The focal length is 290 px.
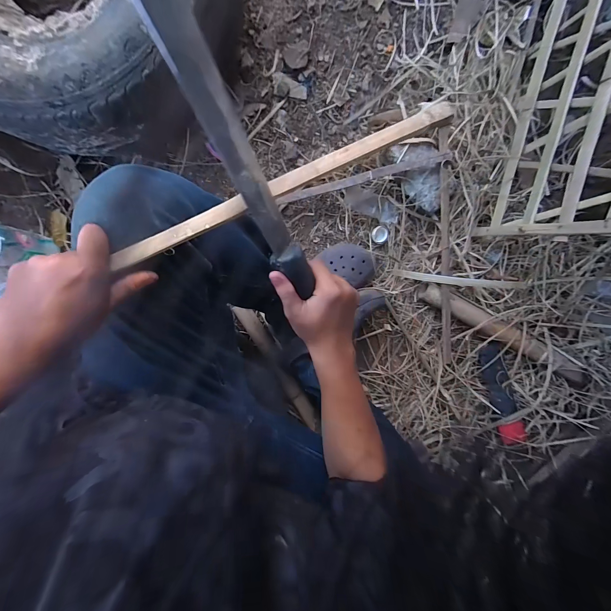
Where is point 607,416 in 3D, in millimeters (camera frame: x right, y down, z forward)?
(723, 265, 695)

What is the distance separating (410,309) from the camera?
712mm

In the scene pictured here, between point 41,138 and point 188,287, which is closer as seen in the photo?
point 188,287

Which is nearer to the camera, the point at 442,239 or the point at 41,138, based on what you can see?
the point at 41,138

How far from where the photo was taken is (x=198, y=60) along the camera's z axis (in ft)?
0.691

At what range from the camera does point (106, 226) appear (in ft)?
0.891

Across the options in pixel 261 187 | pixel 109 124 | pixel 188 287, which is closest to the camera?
pixel 261 187

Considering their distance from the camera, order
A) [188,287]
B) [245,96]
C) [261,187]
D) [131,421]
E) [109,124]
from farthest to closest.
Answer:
[245,96]
[109,124]
[188,287]
[131,421]
[261,187]

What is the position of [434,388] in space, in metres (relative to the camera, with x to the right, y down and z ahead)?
(0.324, 0.209, 0.732)

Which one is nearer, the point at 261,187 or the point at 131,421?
the point at 261,187

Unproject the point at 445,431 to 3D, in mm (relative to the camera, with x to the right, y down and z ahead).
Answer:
(367, 331, 761)

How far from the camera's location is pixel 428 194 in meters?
0.618

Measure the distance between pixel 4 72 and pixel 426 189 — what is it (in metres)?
0.707

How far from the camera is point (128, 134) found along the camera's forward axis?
497mm

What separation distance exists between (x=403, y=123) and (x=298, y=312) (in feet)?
0.752

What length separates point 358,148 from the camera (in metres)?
0.294

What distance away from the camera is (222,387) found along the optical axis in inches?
17.12

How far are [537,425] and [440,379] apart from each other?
0.258 metres

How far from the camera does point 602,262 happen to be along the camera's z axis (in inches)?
25.80

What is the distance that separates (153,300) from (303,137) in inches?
19.51

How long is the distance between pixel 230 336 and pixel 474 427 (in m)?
0.689

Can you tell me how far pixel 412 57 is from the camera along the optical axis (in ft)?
1.988

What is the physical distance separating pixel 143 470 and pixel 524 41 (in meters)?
0.942
